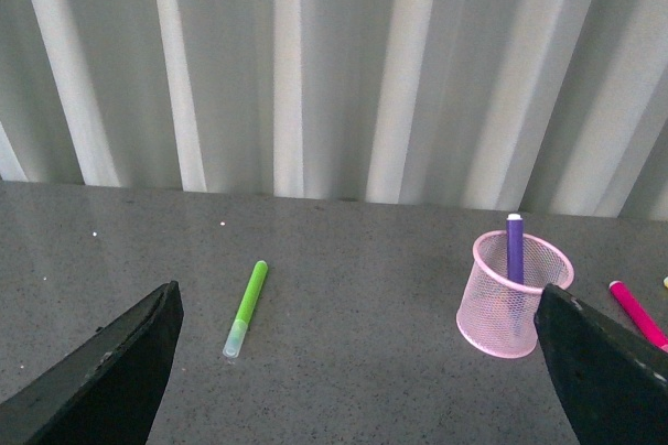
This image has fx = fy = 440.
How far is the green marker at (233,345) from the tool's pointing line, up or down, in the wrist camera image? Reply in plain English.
Measured in the wrist cam image, the green marker's vertical distance from the end effector's aim line is 10.1 inches down.
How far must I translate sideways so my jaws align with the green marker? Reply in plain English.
Compared with the fingertips, the green marker sits off to the side by 3.4 inches to the left.
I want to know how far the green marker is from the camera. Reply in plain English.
The green marker has a depth from the camera of 16.7 inches.
